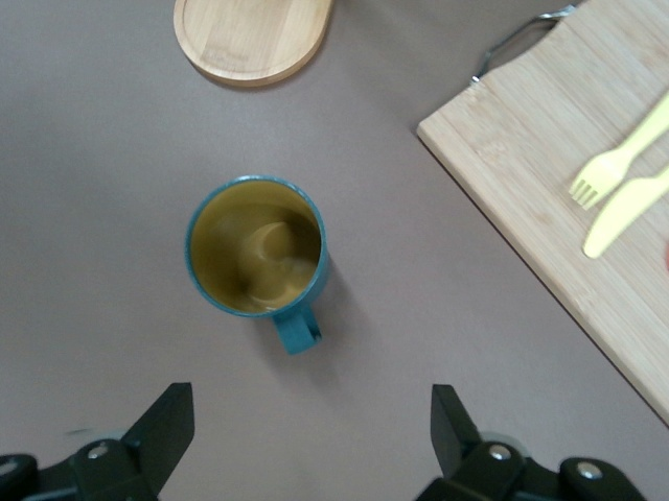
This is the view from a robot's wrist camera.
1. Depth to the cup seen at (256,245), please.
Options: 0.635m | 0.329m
0.329m
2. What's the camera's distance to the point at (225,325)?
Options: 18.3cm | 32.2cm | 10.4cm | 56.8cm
32.2cm
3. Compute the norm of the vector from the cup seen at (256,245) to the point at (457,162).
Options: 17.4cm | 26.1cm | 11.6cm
17.4cm
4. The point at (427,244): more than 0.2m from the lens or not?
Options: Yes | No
Yes
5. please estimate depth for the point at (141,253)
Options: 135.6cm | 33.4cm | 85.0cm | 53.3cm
33.4cm
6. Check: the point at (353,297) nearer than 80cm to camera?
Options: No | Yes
Yes
